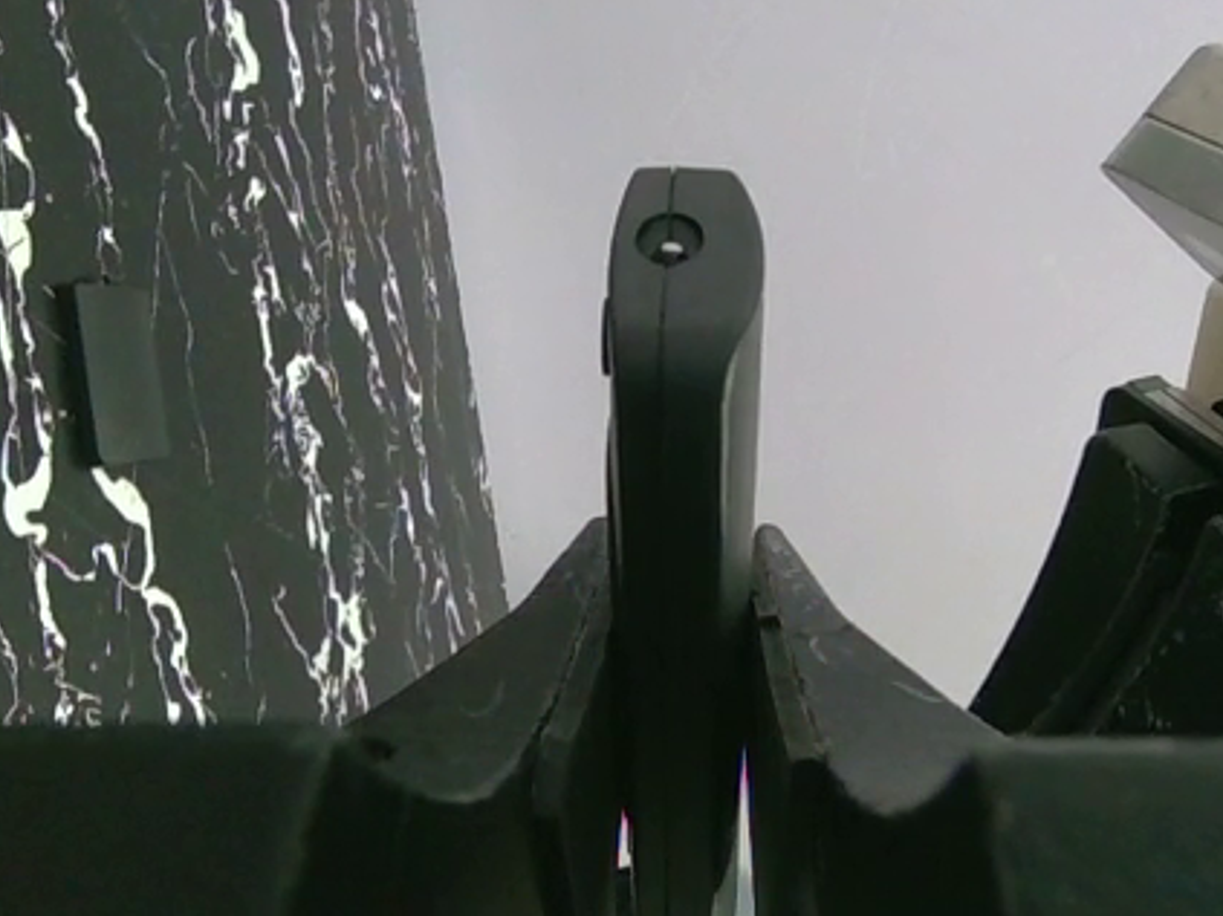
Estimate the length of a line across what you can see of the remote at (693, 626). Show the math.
True size: about 1.2 cm
Opposite edges: (613, 623), (743, 628)
Size in the image = sqrt((743 - 613)^2 + (628 - 623)^2) = 130 px
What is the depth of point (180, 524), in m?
0.382
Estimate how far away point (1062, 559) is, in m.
0.189
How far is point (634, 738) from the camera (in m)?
0.108
